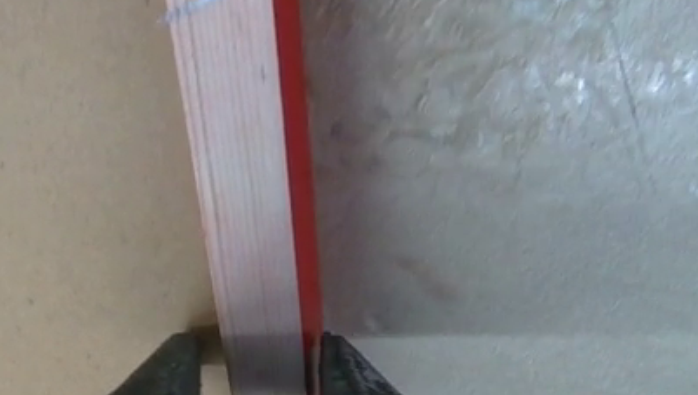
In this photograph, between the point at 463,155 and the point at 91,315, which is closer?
the point at 463,155

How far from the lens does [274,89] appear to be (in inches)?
4.49

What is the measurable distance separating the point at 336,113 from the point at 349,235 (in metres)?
0.03

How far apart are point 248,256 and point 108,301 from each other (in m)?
0.05

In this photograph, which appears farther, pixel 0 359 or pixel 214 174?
pixel 0 359

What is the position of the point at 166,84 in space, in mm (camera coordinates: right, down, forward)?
(-32, -20, 132)

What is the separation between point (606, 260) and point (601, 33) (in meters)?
0.04

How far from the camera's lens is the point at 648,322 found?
0.482ft

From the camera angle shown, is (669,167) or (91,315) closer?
(669,167)

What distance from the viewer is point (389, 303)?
151 mm

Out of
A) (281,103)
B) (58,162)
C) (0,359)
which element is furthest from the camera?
(0,359)

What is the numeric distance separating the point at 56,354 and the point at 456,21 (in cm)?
11.6

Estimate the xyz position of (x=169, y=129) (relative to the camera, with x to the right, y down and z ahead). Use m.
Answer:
(-0.033, -0.012, 0.136)

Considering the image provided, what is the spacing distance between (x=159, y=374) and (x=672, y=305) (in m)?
0.09

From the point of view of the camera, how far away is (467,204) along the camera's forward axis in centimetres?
13.8

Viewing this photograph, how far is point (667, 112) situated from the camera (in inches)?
4.97

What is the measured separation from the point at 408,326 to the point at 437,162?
3.7cm

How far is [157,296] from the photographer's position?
0.512 feet

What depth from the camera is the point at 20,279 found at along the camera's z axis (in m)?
0.16

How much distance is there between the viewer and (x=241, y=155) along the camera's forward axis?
120 mm

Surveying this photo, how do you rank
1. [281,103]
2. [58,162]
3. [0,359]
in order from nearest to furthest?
[281,103] → [58,162] → [0,359]

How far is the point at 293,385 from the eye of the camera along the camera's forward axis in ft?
0.46

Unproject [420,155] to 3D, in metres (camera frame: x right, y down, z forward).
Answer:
(0.012, -0.007, 0.134)
